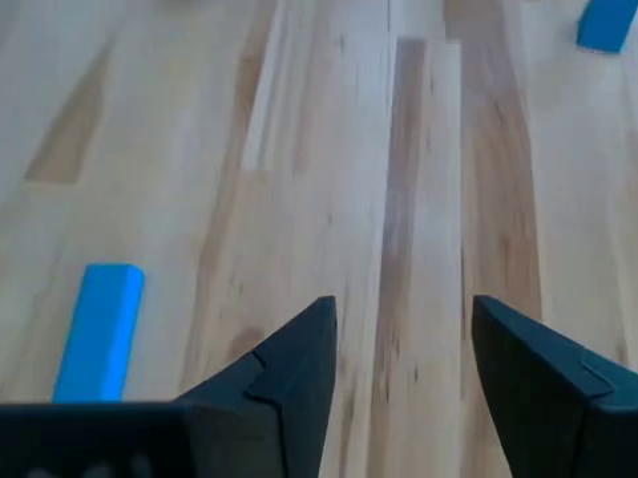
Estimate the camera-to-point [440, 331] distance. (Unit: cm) 22.0
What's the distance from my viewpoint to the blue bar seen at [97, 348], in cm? 21.5
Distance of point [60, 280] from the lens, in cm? 24.5
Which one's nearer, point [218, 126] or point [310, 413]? point [310, 413]
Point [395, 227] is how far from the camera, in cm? 24.3
